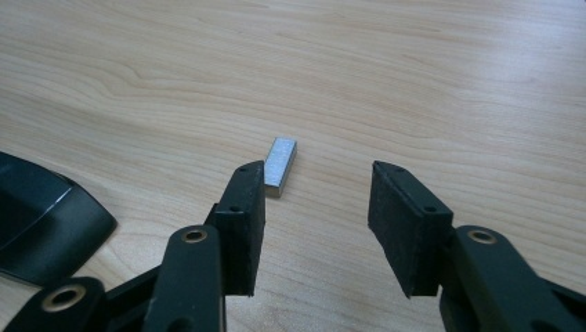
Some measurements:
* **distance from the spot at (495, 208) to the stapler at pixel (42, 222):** 220 millimetres
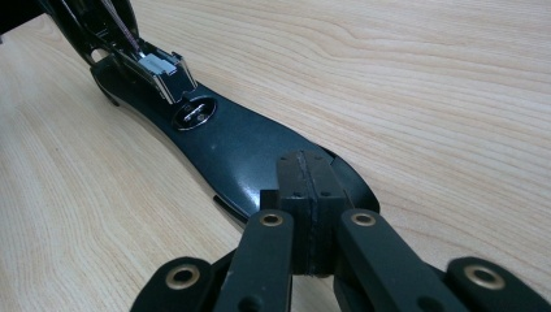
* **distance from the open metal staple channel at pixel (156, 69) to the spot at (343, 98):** 103 millimetres
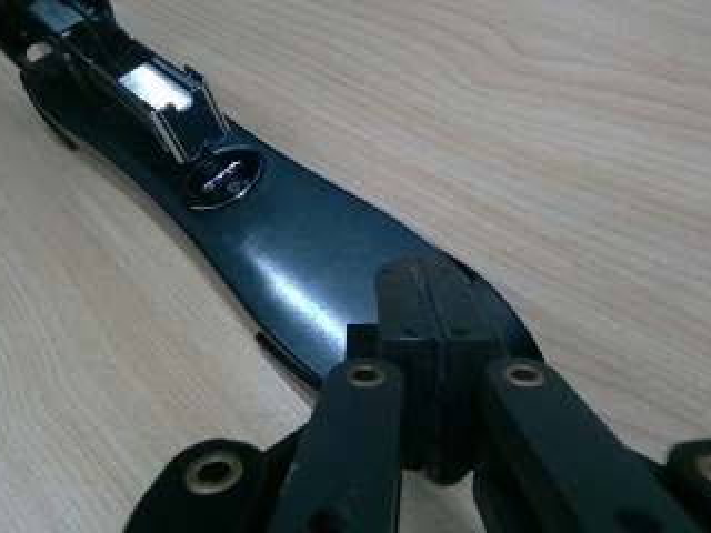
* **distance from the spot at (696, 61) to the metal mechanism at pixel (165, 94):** 183 millimetres
